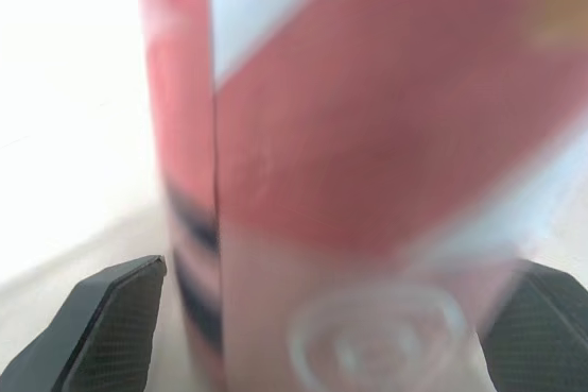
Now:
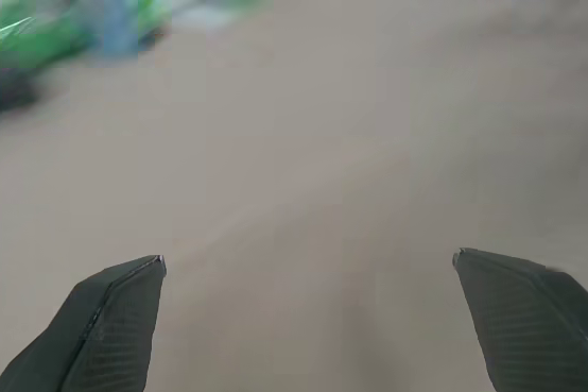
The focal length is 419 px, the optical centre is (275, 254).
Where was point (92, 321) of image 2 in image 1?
on the gripper
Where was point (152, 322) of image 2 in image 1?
on the gripper
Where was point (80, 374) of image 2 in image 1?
on the gripper
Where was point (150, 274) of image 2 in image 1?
on the gripper
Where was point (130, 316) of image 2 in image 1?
on the gripper
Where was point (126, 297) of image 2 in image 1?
on the gripper
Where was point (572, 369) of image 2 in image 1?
on the gripper
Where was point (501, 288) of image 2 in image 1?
on the gripper
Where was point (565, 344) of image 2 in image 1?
on the gripper
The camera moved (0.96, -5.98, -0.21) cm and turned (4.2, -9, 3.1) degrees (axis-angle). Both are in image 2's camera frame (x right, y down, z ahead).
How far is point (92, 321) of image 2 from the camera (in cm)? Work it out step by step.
Match in image 1: it moves with the camera, so can't triangulate
Estimated depth ≈ 6.4 cm
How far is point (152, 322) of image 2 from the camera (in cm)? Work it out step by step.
Match in image 1: it moves with the camera, so can't triangulate
Estimated depth ≈ 9.3 cm
